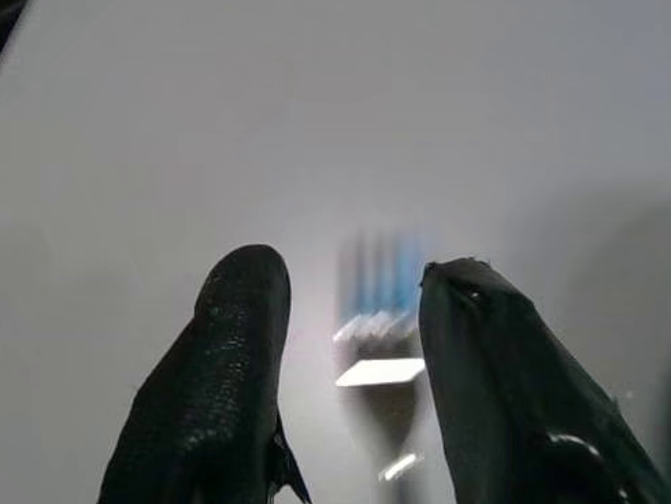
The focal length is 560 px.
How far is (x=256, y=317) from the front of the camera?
71mm

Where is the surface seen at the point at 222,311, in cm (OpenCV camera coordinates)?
(-1.4, 0.8, 7.1)

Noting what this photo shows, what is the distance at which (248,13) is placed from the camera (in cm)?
28.6

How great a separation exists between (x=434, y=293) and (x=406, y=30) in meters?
0.218

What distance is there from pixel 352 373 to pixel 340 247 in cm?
4.8

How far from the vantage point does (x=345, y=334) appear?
0.606ft

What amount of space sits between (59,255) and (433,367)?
0.170 m

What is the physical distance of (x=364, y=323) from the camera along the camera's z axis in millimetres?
187

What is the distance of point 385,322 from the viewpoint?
18.7 cm

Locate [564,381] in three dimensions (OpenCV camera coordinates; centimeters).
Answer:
(2.7, 1.5, 6.7)

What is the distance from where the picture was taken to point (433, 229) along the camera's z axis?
208mm

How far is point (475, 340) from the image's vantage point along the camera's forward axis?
0.244 feet

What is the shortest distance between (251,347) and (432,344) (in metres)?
0.032

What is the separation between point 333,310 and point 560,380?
125 millimetres

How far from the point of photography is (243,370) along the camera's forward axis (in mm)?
68

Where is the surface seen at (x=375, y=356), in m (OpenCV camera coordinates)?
(0.013, 0.033, 0.181)

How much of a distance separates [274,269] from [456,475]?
4.0 centimetres

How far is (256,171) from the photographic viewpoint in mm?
228
